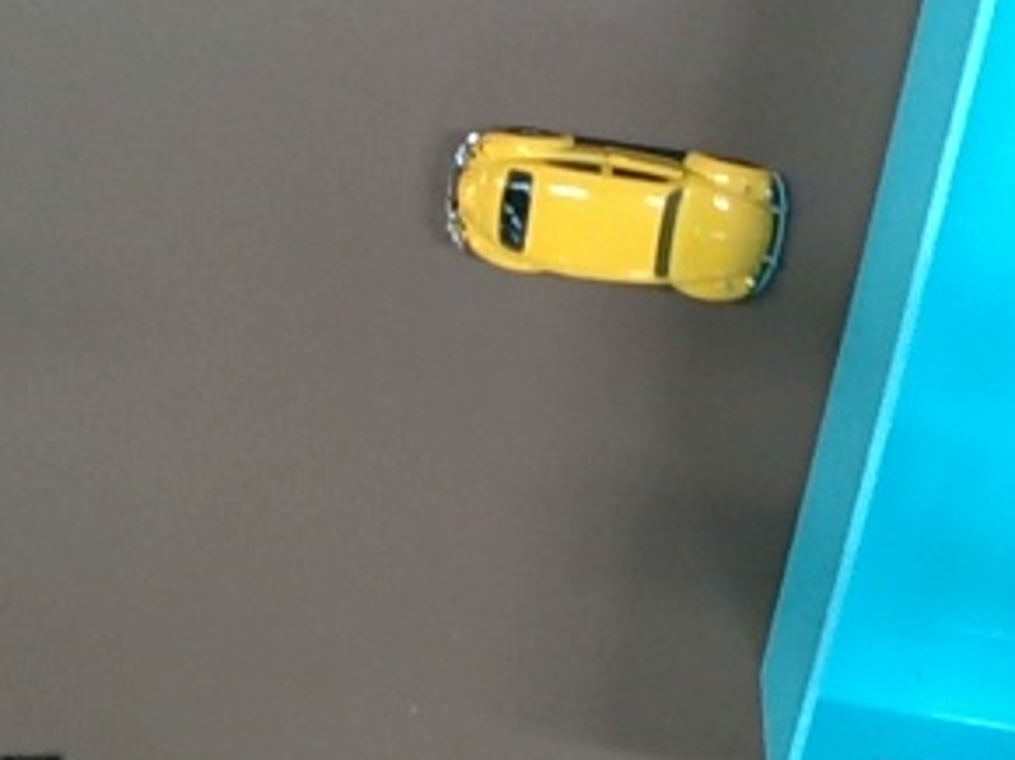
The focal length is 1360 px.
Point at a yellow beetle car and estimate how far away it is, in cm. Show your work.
Pixel: (540, 201)
Opposite edges: (448, 188), (783, 238)
Span in the image = √((783 − 448)² + (238 − 188)²) = 339 px
Real span ≈ 11.1 cm
Distance from the camera = focal length × real span ÷ span in the image = 1360 × 11.1 ÷ 339 = 44.5 cm
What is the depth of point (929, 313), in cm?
47.0
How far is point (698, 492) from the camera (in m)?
0.489
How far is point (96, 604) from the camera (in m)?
0.507
